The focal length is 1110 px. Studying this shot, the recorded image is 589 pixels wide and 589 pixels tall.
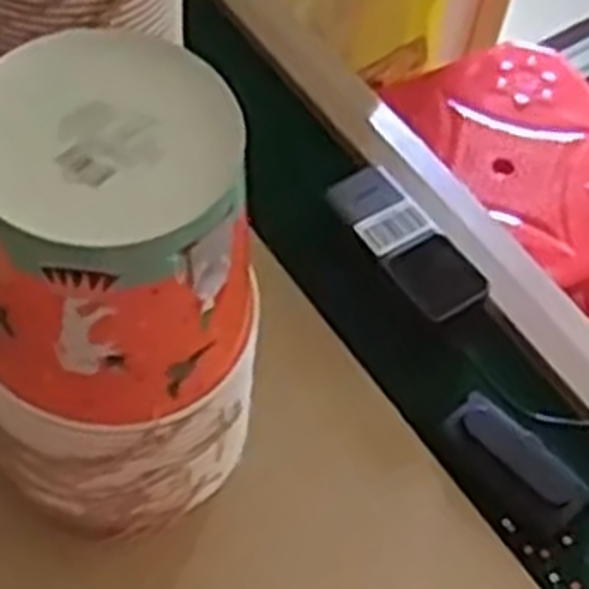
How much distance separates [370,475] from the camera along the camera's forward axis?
26.57 inches

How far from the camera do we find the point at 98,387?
545 millimetres

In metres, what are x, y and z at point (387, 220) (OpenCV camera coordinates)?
(0.064, -0.050, 0.776)

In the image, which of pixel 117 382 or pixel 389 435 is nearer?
pixel 117 382

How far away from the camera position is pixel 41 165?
1.633 feet

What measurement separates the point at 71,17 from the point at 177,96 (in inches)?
9.49

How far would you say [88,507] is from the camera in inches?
25.06

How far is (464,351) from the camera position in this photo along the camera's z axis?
750 millimetres

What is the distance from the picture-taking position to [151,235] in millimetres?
483

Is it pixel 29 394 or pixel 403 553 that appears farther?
pixel 403 553

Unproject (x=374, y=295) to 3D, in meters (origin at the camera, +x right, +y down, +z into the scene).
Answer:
(0.053, 0.001, 0.757)

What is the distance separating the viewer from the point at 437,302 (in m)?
0.752

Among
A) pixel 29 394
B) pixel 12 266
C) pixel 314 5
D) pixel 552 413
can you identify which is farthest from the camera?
pixel 314 5

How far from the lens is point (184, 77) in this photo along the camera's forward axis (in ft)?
1.735

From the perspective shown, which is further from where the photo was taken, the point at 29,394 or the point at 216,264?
the point at 29,394

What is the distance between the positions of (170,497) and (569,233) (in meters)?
0.559

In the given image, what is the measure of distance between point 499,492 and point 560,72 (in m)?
0.595

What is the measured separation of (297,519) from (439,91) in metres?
0.620

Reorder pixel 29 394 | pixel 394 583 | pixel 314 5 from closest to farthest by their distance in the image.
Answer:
pixel 29 394, pixel 394 583, pixel 314 5

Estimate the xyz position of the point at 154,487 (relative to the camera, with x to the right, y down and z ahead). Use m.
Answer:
(-0.080, 0.110, 0.625)

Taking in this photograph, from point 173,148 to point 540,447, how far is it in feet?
1.148

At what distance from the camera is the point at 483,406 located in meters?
0.737
